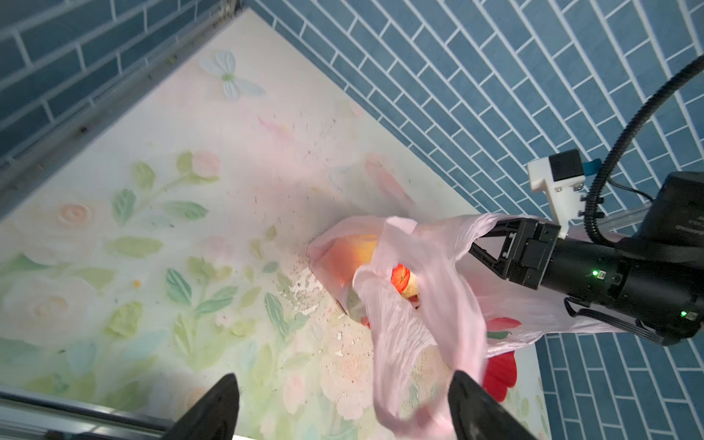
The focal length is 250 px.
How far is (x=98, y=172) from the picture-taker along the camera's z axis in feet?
1.01

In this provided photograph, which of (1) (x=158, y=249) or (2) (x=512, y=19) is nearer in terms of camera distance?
(1) (x=158, y=249)

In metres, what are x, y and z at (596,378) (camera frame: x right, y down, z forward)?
(0.695, 0.351, 0.673)

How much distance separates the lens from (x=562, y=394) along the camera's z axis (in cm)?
71.4

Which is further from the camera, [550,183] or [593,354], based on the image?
[593,354]

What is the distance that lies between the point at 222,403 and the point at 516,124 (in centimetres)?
83.3

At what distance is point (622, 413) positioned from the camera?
0.61 m

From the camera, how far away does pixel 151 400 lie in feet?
0.86

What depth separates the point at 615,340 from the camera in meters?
0.67

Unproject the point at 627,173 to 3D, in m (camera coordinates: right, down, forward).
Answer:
(0.774, -0.171, 0.672)

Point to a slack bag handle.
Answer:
[400, 362]

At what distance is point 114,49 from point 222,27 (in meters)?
0.22

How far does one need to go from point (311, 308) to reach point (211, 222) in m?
0.19

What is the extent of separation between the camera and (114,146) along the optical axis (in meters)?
0.33

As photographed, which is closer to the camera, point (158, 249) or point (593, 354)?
point (158, 249)

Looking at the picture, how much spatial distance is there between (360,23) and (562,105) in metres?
0.52

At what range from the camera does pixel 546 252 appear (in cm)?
24.6

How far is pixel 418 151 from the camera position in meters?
0.78
